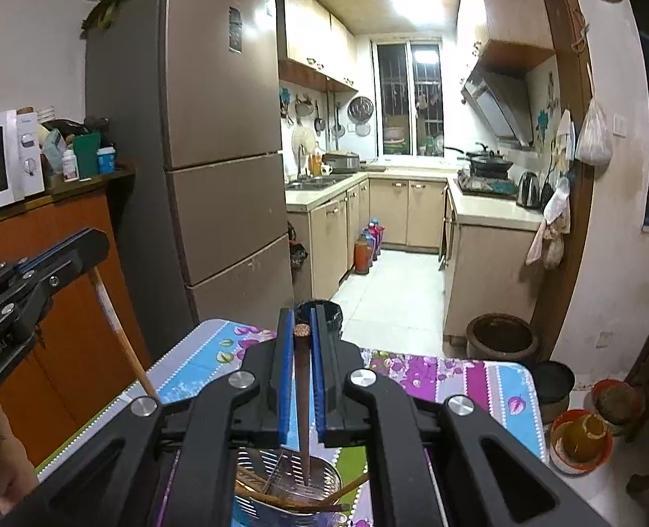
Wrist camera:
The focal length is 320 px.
the fridge @ (219, 120) distance from lens	0.9 meters
the point at (149, 268) distance to camera	0.9 meters
depth at the point at (425, 32)	2.5 meters
Euclidean the fridge @ (219, 120)–the point at (425, 32)	2.9 meters
depth reading for the point at (306, 80)	2.3 meters
depth reading for the point at (303, 39)	1.7 meters
